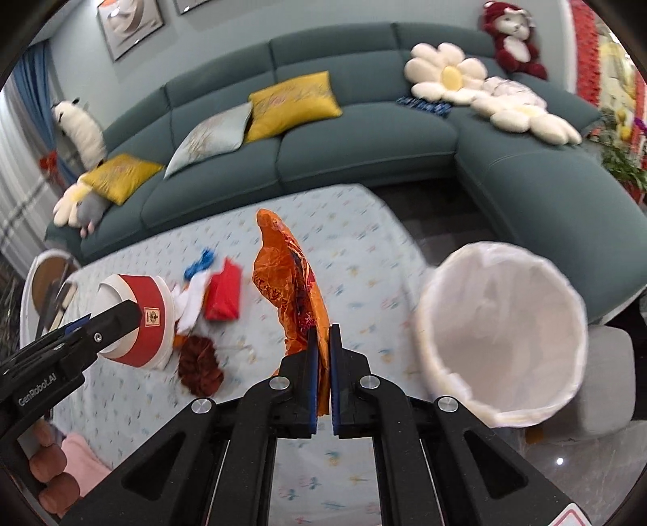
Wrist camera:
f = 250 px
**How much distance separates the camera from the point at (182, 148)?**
0.942 m.

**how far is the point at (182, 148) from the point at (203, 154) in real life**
0.157 m.

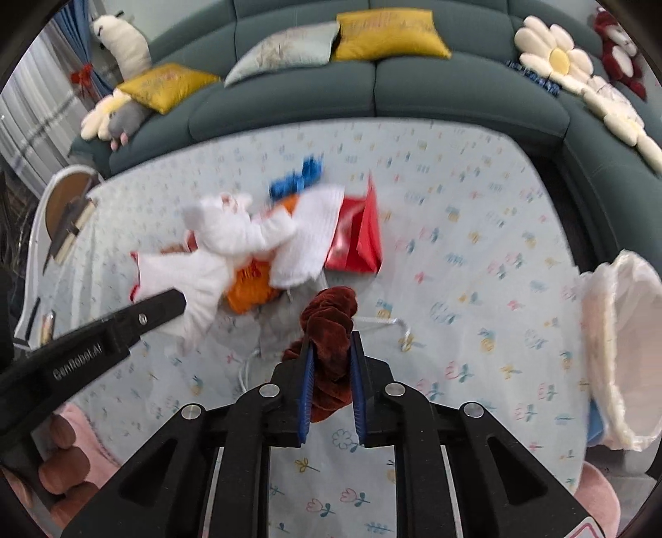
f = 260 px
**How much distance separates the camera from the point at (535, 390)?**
0.158 m.

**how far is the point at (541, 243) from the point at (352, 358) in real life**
0.267 m.

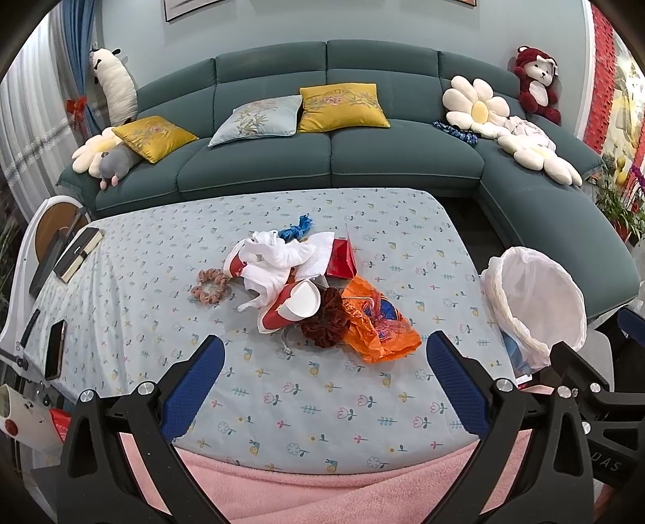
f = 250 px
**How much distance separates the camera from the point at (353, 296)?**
0.375 m.

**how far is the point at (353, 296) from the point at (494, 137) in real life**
1.348 m.

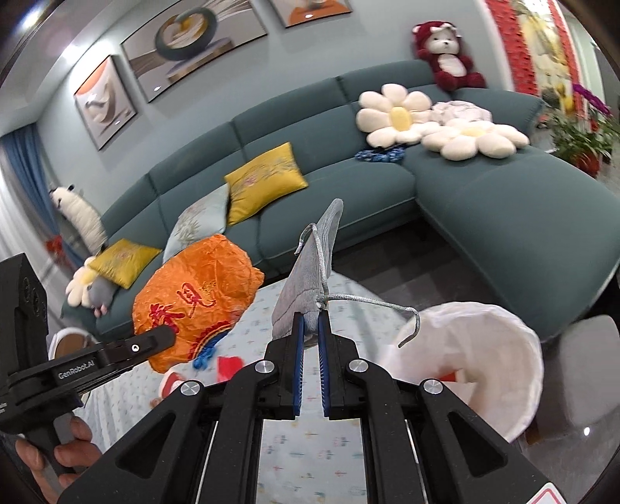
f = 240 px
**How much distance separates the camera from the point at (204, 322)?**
0.174 m.

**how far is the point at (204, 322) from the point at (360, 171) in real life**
0.990 m.

